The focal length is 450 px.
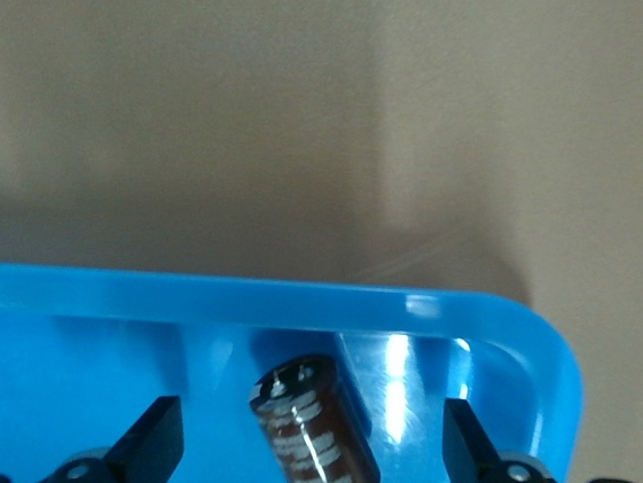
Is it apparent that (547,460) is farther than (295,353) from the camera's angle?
No

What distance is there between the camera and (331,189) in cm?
14.3

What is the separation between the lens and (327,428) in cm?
13.3

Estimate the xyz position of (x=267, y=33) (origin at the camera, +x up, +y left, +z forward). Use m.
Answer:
(0.061, 0.016, 0.134)

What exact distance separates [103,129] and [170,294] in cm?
6.2

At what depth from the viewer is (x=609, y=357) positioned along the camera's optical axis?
15.2 cm

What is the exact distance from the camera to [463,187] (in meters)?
0.141

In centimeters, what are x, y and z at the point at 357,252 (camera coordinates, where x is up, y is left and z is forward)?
(-0.4, -1.2, 14.8)

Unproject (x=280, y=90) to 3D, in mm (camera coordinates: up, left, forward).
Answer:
(46, 12, 137)

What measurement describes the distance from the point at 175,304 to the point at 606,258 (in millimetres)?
137

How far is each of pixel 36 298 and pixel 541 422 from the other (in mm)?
145

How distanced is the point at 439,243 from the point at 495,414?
0.198 feet

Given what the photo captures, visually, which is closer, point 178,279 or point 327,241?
point 178,279

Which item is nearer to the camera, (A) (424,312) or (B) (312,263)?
(A) (424,312)

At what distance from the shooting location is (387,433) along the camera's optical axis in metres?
0.160

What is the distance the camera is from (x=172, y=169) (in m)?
0.144

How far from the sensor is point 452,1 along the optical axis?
129 mm

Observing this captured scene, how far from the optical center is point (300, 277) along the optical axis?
0.150m

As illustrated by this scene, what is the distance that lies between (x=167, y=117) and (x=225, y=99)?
1.9 centimetres

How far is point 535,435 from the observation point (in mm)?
126

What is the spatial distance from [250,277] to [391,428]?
0.248 ft
